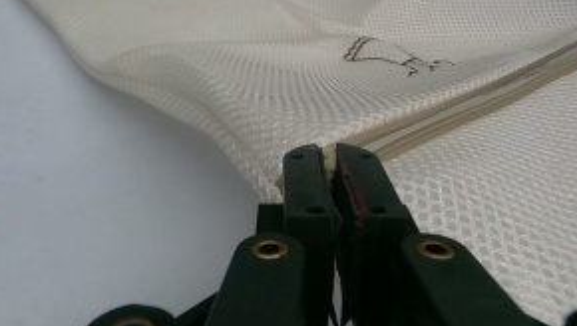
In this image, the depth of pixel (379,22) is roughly 361mm.
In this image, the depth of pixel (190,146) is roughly 264mm.
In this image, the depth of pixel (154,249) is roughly 216mm.
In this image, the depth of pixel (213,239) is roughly 224mm.
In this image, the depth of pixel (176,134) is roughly 269mm.
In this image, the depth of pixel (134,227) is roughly 222mm.
